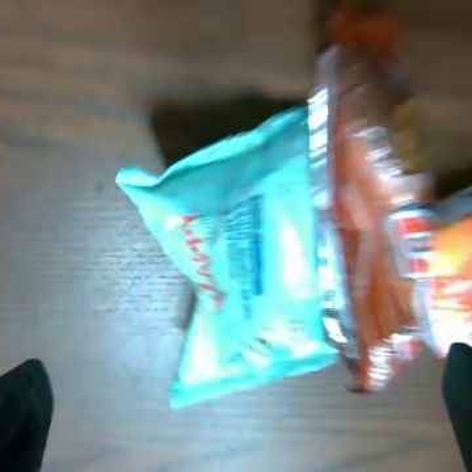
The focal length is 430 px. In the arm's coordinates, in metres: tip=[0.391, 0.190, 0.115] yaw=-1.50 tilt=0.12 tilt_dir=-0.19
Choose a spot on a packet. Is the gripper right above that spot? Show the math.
Packet: at (224, 209)
Spot straight below the gripper: (232, 260)
Error right in the image: about -0.003 m
Error up in the image: about 0.021 m
Image right, in the arm's axes = (cos(yaw), sin(yaw)) = (cos(-1.50), sin(-1.50)) = (0.071, -0.997)
Image up, in the arm's axes = (-sin(yaw), cos(yaw)) = (0.997, 0.071)
Move = error right * image right + error up * image up = -0.003 * (0.071, -0.997) + 0.021 * (0.997, 0.071) = (0.021, 0.004) m
Target = tip + move = (0.391, 0.190) + (0.021, 0.004) = (0.412, 0.194) m
Length of the move = sqrt(0.021^2 + 0.004^2) = 0.021 m
Lined up (within 0.02 m)? 0.021 >= 0.02, so no
